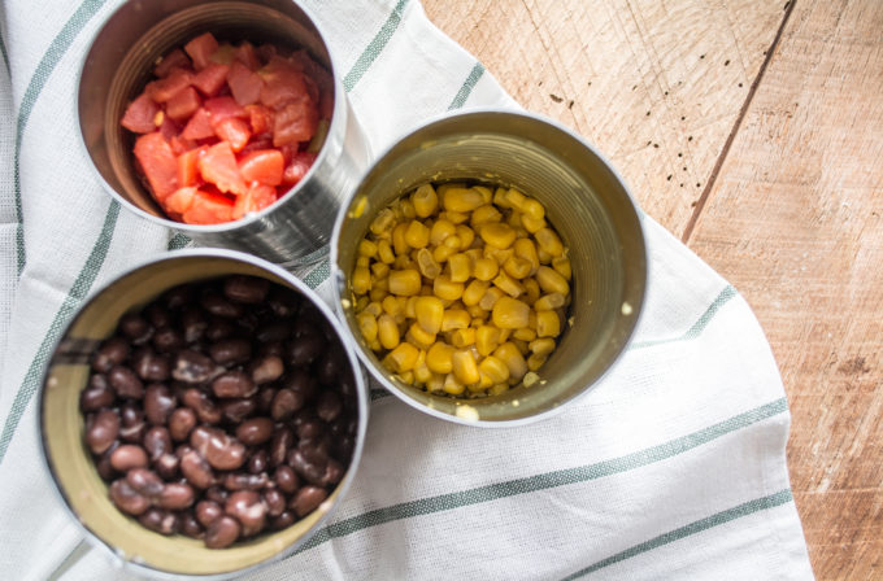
### What depth does the camera see the open tin can at (74,423) at? I need it in cm. Leave out the unit.
22.6

### Tell me the distance from the viewpoint to the can of black bean at (201,415). I need it in cm. Leave out the unit.
23.1

### Please tell me whether the spot at pixel (817,55) or the spot at pixel (321,350) is farther from the camera.
spot at pixel (817,55)

